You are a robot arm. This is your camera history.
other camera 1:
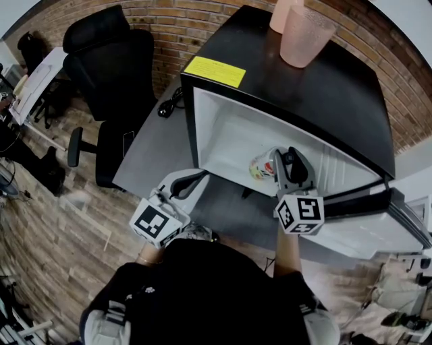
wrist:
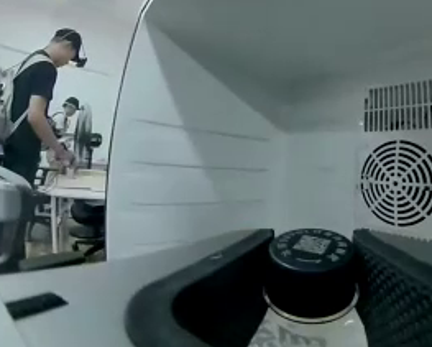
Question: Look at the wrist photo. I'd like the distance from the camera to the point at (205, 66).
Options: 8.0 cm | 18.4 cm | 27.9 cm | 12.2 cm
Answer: 27.9 cm

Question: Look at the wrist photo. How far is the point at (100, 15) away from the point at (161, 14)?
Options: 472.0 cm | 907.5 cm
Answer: 472.0 cm

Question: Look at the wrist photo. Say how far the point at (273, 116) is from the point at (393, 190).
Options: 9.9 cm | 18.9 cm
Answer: 18.9 cm

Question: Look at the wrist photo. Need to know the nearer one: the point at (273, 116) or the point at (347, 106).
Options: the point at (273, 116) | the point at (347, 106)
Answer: the point at (347, 106)

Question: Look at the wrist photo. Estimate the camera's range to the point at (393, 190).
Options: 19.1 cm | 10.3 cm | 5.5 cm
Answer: 19.1 cm

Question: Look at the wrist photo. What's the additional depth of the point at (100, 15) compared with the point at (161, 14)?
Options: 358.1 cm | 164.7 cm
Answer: 358.1 cm

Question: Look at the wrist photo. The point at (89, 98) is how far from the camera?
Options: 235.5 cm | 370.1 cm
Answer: 370.1 cm

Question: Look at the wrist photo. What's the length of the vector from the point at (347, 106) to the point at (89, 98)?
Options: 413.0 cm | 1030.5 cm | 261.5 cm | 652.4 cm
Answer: 413.0 cm

